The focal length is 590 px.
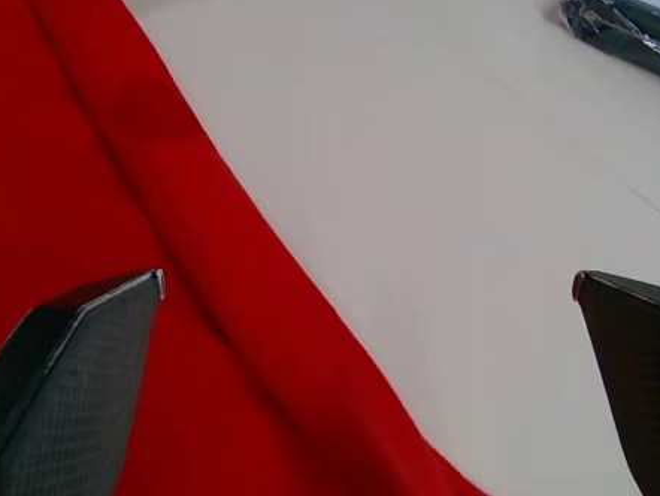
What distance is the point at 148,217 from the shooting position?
0.659 ft

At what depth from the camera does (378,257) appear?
21.1 centimetres

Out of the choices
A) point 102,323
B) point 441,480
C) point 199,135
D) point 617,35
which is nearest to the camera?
point 102,323

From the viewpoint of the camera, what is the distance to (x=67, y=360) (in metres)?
0.068

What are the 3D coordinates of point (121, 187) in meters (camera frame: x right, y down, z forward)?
(-0.073, -0.021, 0.208)

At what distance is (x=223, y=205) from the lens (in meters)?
0.207

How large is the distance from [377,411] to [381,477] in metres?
0.017

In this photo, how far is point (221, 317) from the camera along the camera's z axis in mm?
179

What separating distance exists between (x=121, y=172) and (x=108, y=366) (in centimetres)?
14.6

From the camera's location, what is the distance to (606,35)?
37.5cm

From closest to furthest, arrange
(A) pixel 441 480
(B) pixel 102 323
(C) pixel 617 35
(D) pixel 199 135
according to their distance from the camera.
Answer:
(B) pixel 102 323
(A) pixel 441 480
(D) pixel 199 135
(C) pixel 617 35

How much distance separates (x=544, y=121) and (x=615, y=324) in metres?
0.232

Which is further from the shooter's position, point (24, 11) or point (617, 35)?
point (617, 35)

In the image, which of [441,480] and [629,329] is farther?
[441,480]

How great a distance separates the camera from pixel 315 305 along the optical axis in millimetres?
188

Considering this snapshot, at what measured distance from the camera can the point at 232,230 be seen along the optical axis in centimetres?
20.1

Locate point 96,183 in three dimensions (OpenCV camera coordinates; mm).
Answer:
(-82, -23, 207)

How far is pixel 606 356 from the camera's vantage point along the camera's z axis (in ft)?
0.301

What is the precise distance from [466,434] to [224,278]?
0.087 meters

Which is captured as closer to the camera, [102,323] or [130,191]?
[102,323]

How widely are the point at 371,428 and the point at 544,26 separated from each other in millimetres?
319

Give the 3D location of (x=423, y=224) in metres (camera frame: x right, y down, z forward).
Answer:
(0.036, -0.009, 0.227)

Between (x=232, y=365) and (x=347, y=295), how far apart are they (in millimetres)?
46
